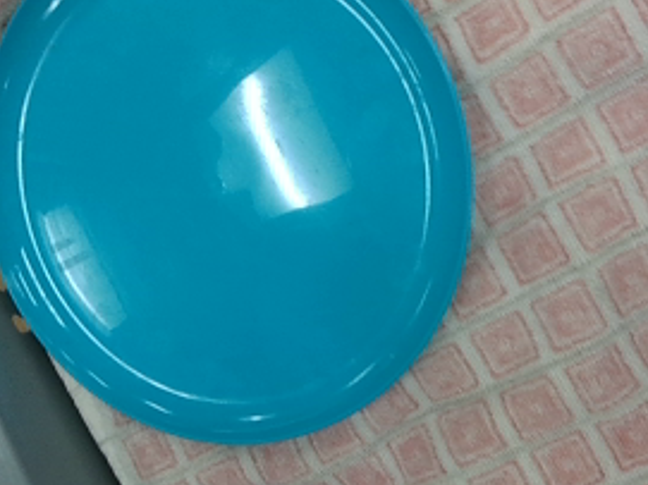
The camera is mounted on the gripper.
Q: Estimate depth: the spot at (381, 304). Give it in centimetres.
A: 23.5 cm
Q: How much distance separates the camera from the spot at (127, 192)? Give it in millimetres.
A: 257 mm
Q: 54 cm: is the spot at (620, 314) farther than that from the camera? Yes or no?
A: no
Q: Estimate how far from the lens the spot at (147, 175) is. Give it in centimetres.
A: 25.4 cm
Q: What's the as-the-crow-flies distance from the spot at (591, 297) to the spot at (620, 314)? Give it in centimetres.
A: 1.0 cm
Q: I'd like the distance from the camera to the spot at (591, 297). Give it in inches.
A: 8.7 in
